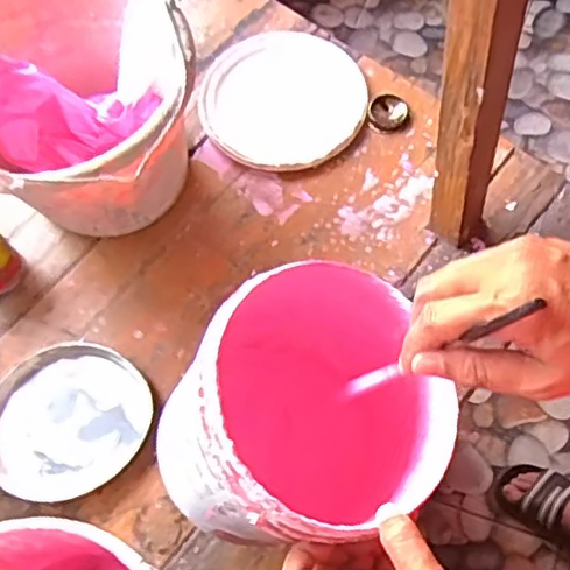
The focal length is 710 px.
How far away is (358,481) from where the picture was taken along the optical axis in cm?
57.6

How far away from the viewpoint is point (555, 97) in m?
1.722

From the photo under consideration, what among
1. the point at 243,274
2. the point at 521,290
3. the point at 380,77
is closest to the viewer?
the point at 521,290

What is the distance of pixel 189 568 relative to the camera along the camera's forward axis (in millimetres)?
622

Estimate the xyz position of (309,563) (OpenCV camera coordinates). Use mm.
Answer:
(15, 173, 430)

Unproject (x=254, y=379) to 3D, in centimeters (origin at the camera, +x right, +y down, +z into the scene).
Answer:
(-2.5, 8.6, 64.2)

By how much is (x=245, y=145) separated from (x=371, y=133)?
0.139 m

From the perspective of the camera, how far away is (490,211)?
734mm

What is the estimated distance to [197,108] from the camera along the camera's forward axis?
0.847 meters

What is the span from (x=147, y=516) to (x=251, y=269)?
0.855ft

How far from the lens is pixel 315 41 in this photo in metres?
0.864

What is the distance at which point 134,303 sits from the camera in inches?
29.58

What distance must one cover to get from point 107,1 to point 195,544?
534 mm

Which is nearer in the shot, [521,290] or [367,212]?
[521,290]

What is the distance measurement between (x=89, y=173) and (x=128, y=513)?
296 millimetres

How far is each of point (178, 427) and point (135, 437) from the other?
9.2 centimetres

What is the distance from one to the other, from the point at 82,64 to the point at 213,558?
1.747ft

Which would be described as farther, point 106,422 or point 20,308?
point 20,308

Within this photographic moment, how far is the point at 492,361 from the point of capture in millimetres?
342

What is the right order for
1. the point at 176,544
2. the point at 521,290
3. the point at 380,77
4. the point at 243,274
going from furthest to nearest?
the point at 380,77 > the point at 243,274 > the point at 176,544 > the point at 521,290

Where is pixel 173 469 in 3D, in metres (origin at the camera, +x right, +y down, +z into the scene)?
(-0.089, 0.152, 0.590)

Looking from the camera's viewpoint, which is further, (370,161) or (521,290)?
(370,161)

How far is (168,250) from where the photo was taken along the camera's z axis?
779mm
